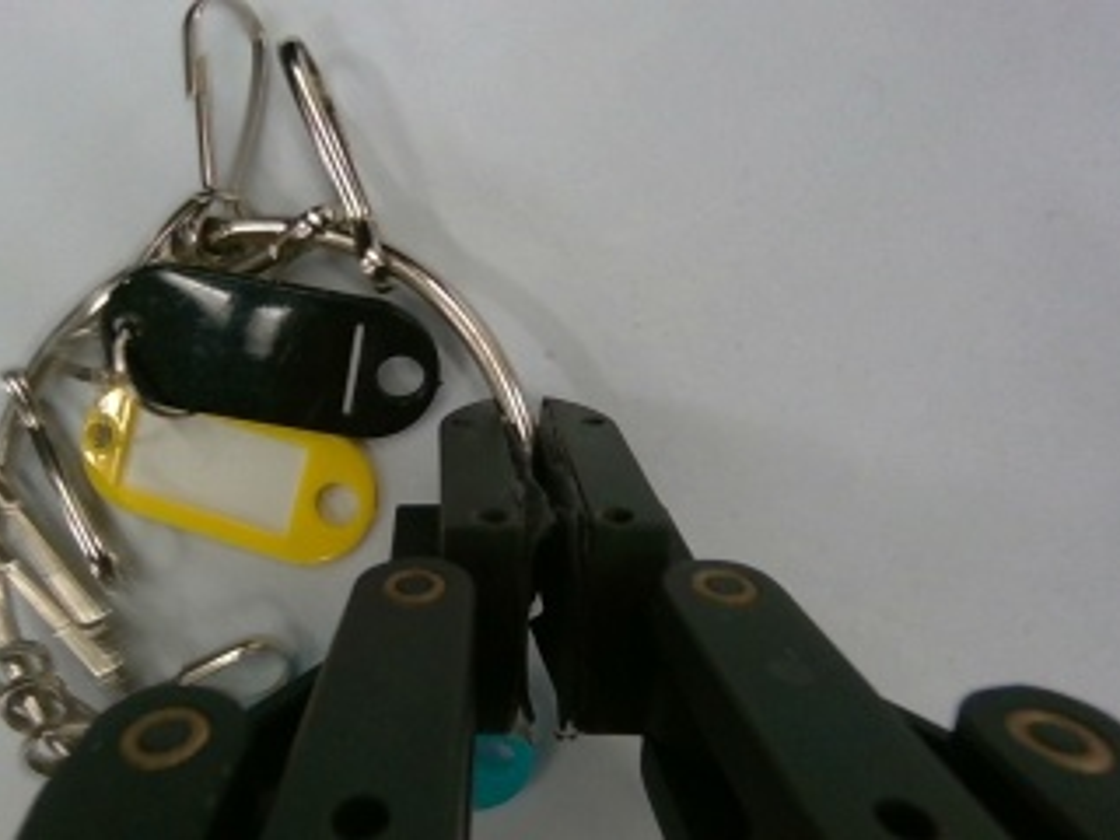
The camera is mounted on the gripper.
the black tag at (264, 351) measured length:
5 centimeters
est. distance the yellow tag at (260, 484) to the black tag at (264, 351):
2 centimeters
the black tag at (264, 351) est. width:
2 centimeters
